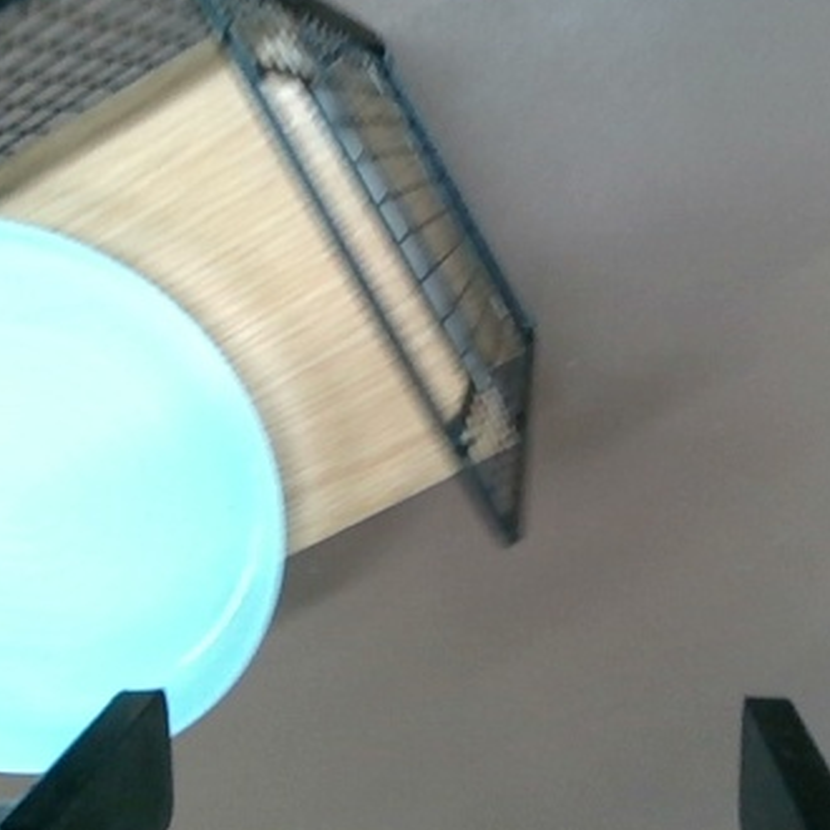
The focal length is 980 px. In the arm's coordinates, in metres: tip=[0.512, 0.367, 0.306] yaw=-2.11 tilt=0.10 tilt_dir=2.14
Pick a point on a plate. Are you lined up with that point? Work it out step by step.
Plate: pixel (1, 491)
Where the gripper would land: (526, 384)
Gap right in the picture ≈ -0.166 m
Gap up in the picture ≈ -0.011 m
Picture right, in the arm's axes = (cos(yaw), sin(yaw)) = (cos(-2.11), sin(-2.11)) = (-0.513, -0.858)
Picture up, in the arm's axes = (-sin(yaw), cos(yaw)) = (0.858, -0.513)
Move = gap right × picture right + gap up × picture up = -0.166 × (-0.513, -0.858) + (-0.011) × (0.858, -0.513) = (0.076, 0.148) m
Target = tip + move = (0.512, 0.367) + (0.076, 0.148) = (0.588, 0.515) m
Distance to move = √(0.076² + 0.148²) = 0.166 m
Lined up (within 0.02 m)? 0.166 ≥ 0.02, so no
